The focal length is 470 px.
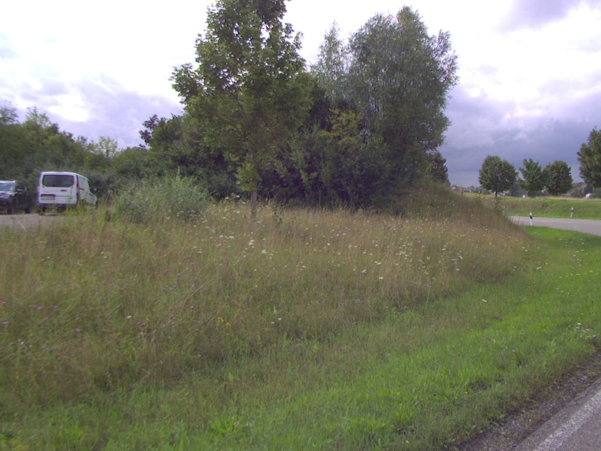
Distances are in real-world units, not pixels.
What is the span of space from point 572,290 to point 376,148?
13.6 m

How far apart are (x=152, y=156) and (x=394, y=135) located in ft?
49.6

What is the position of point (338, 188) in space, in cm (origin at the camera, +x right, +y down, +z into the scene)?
(186, -174, 2273)

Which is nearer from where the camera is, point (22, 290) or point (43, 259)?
point (22, 290)

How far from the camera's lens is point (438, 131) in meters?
23.8

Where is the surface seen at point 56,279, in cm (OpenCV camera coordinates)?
(-312, 66, 620)

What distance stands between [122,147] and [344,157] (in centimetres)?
1731

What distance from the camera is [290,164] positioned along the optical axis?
2264 cm

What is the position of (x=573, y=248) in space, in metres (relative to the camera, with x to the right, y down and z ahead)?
(10.15, 0.84, 17.15)

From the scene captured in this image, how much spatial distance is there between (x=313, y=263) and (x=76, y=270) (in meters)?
3.84

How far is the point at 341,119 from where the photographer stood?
22183 millimetres

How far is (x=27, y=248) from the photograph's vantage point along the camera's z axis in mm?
6372

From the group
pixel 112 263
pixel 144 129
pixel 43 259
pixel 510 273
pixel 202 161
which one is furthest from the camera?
pixel 144 129

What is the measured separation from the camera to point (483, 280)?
9931 mm

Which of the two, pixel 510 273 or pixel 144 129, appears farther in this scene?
pixel 144 129

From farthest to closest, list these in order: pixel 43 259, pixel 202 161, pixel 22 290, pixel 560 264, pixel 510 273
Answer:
pixel 202 161 > pixel 560 264 > pixel 510 273 > pixel 43 259 > pixel 22 290

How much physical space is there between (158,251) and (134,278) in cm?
200

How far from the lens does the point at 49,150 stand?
32.7 metres

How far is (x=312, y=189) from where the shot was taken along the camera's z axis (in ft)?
75.0

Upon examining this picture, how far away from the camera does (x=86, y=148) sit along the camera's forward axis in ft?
109

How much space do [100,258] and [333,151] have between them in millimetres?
16580

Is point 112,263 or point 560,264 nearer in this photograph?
point 112,263

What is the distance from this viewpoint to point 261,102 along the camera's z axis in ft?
41.8
